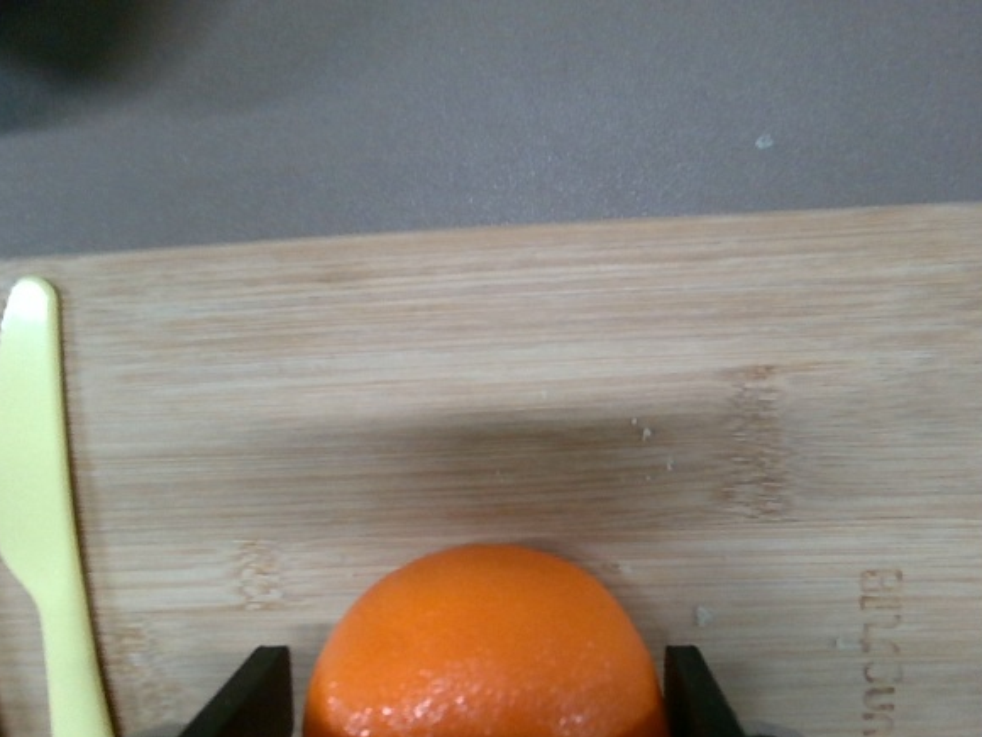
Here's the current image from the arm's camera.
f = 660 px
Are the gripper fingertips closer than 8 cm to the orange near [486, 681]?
yep
